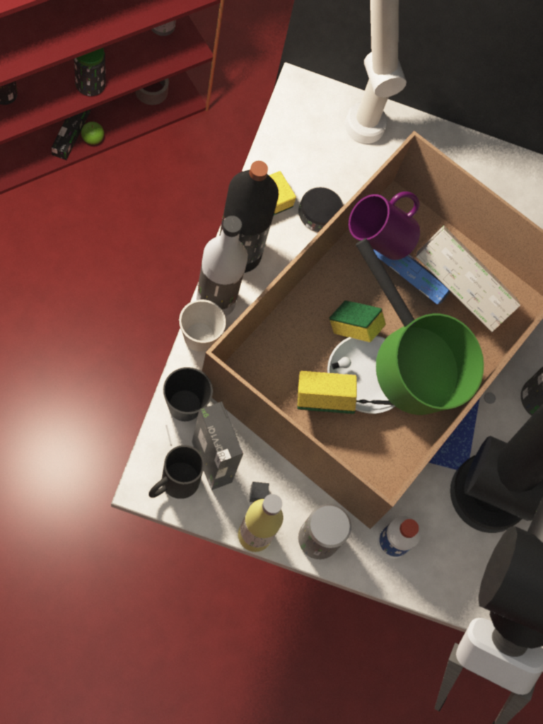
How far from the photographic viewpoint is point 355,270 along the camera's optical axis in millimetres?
2117

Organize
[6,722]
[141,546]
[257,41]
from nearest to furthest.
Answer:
[6,722], [141,546], [257,41]

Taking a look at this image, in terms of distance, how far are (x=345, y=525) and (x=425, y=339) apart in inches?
15.89

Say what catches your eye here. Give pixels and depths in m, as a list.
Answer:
- pot (424, 354): 2.014 m
- cup (201, 324): 2.032 m

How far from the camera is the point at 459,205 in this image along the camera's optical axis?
2.116 m

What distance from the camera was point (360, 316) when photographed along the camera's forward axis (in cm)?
200.3

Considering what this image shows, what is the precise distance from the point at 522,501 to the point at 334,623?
1014 millimetres

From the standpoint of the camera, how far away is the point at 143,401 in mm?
2861

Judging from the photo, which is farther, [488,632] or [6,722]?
[6,722]

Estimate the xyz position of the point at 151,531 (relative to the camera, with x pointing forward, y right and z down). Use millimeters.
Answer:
(2743, -299, 423)

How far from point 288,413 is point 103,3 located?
1278 mm

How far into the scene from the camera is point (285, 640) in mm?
2692

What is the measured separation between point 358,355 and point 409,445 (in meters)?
0.192

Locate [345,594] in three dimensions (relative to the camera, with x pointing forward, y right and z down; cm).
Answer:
(275.2, 18.5, 58.4)

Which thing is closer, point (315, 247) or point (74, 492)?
point (315, 247)

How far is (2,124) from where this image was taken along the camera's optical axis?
9.214 feet

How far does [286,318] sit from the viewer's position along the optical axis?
206.1 centimetres

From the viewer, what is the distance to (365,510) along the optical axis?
188.4 cm
